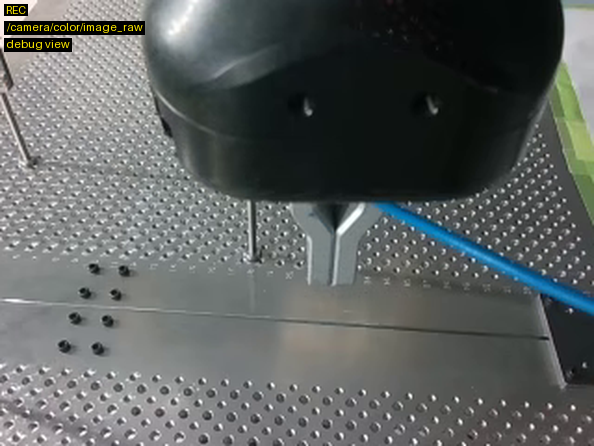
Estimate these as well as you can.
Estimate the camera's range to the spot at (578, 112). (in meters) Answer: 0.791 m.
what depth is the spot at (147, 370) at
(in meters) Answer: 0.494 m.
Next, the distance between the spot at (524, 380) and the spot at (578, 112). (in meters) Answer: 0.450 m.
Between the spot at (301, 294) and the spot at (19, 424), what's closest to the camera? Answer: The spot at (19, 424).
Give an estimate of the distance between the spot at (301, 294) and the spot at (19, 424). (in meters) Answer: 0.270 m.
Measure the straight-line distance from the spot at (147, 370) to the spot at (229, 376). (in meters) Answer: 0.072 m.
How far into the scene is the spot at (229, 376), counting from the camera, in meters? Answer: 0.494 m.
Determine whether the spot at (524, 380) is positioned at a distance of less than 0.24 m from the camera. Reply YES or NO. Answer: NO.
